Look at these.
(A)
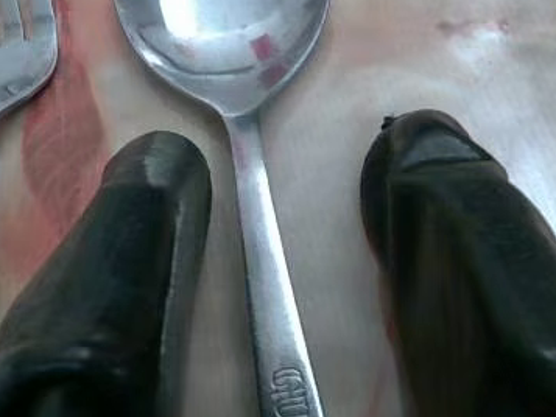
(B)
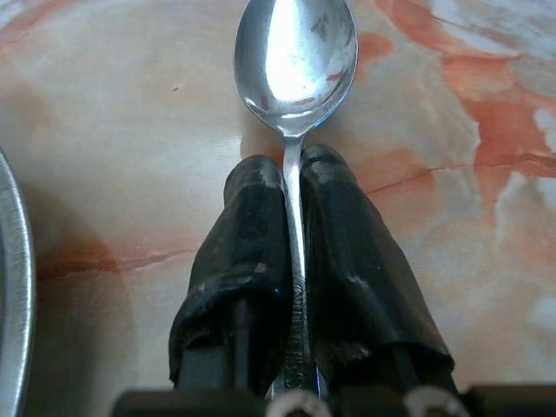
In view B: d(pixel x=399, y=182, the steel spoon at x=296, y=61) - 56 mm
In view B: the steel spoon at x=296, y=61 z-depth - 123 mm
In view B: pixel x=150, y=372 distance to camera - 94 mm
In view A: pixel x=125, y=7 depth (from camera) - 116 mm
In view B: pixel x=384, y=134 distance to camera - 135 mm
